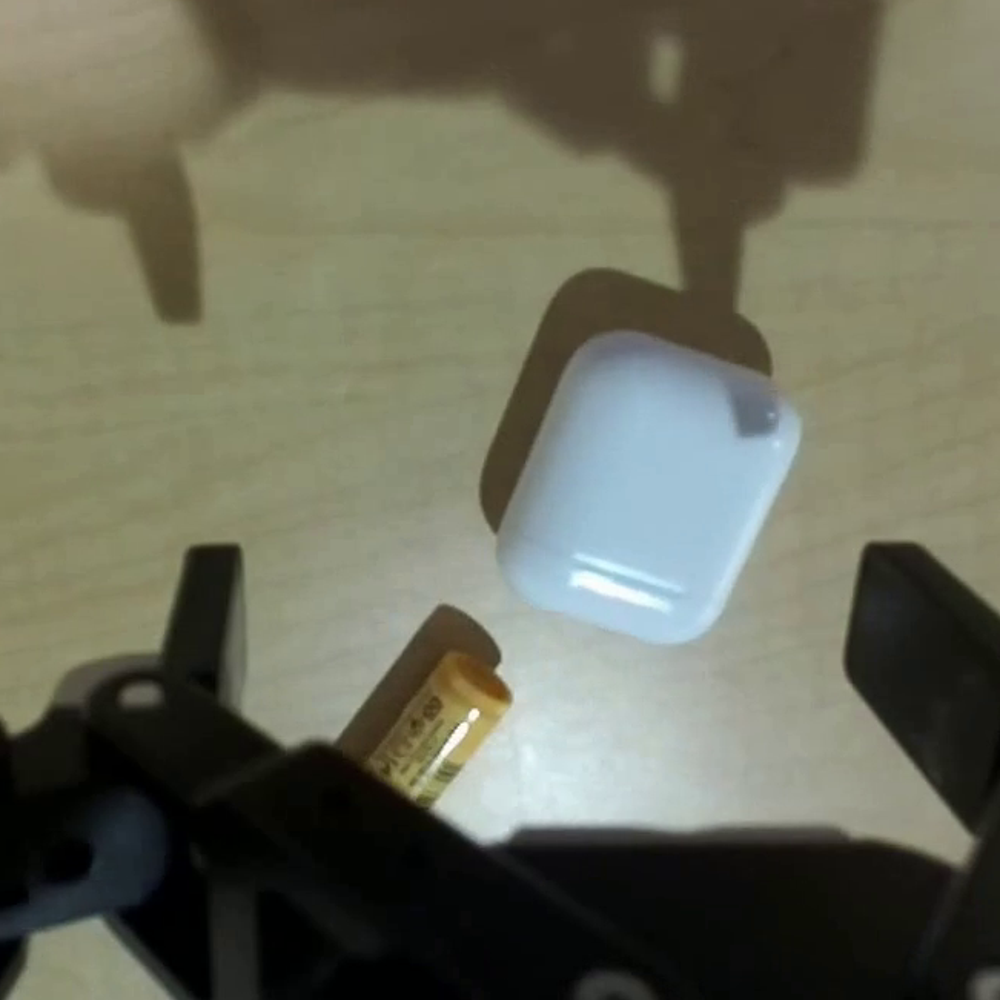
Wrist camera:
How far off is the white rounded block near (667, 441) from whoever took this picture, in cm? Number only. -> 19.9
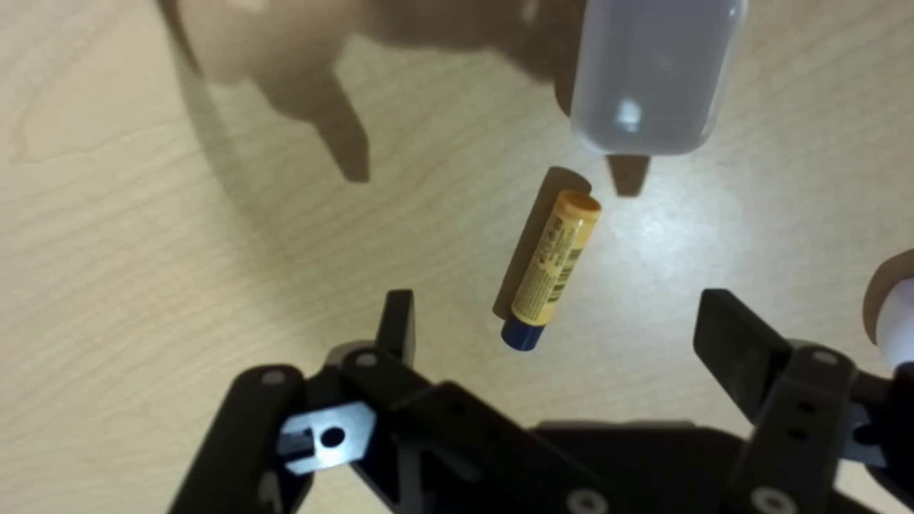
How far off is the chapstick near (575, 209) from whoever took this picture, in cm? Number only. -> 18.3
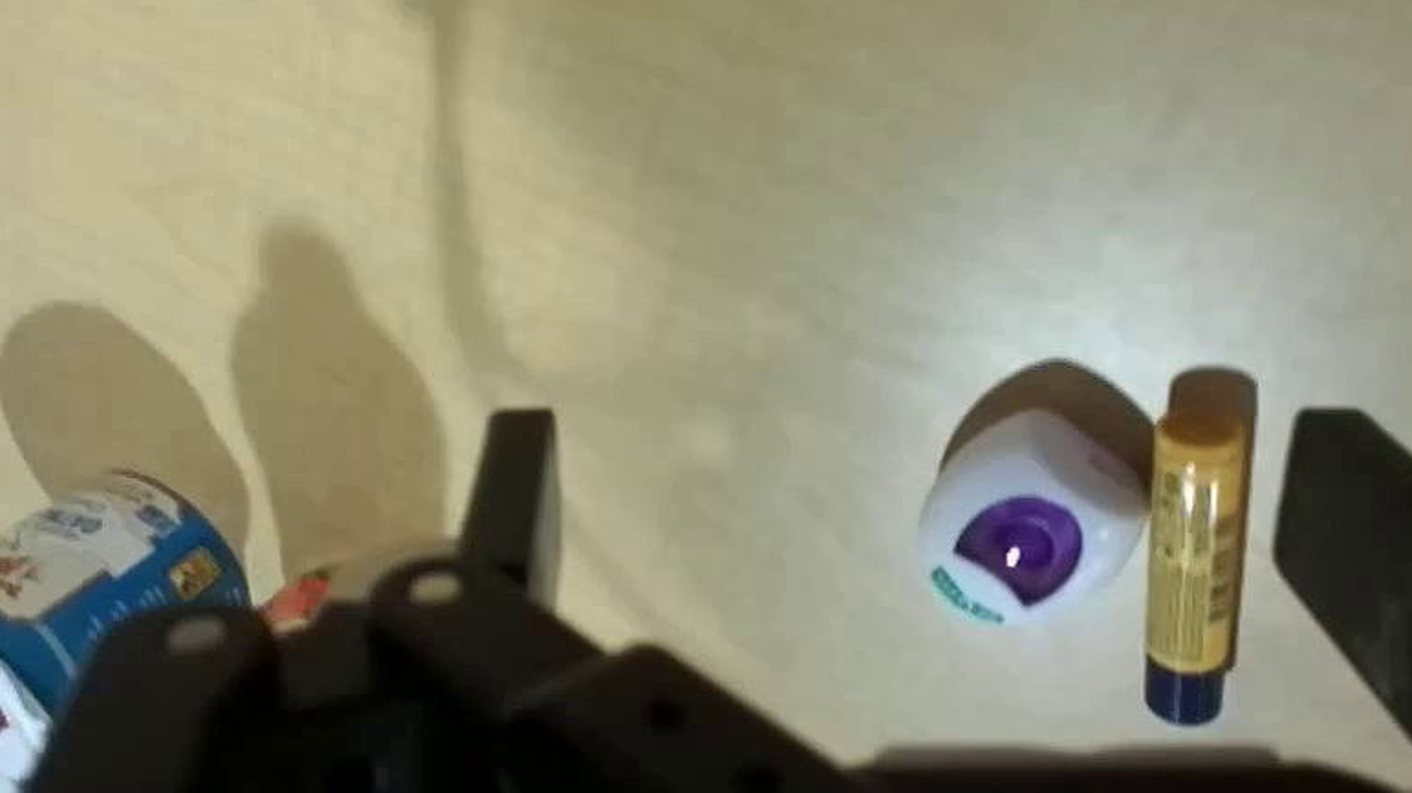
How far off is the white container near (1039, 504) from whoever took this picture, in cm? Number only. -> 26.9
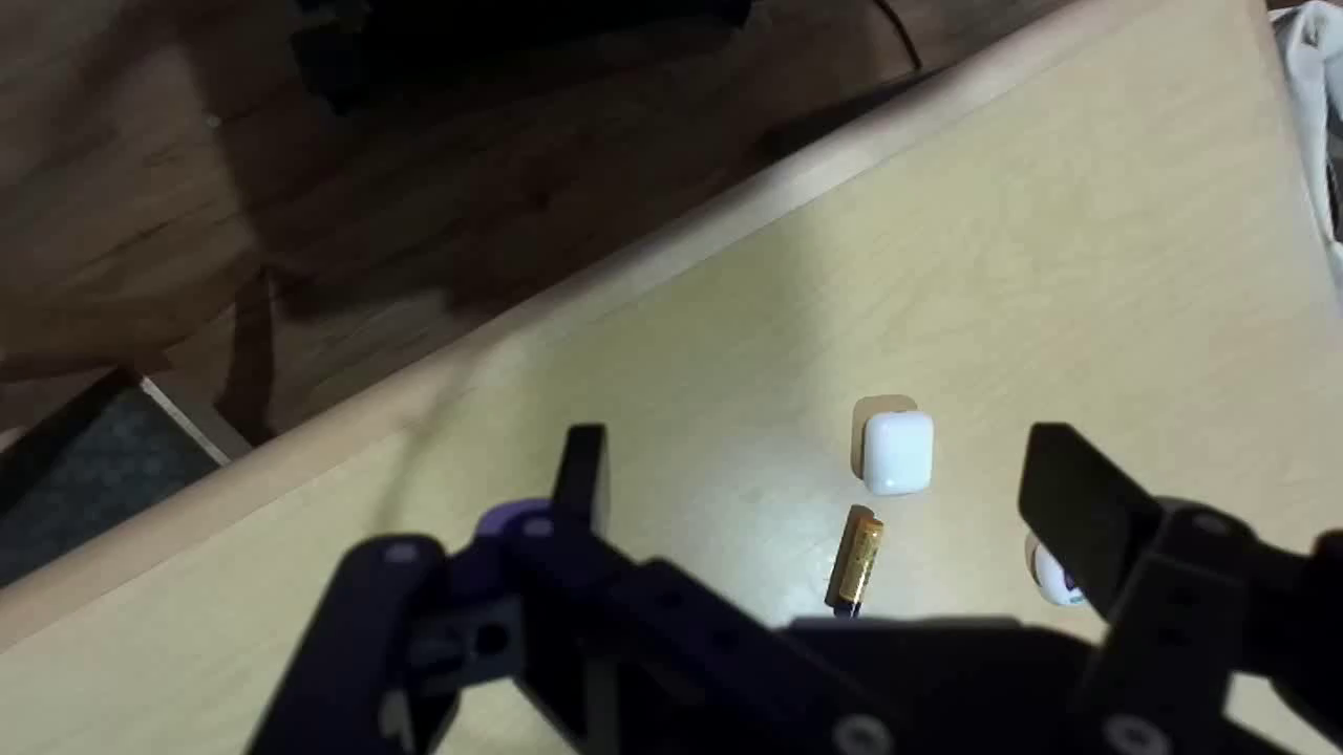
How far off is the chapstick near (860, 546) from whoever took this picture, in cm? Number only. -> 50.1
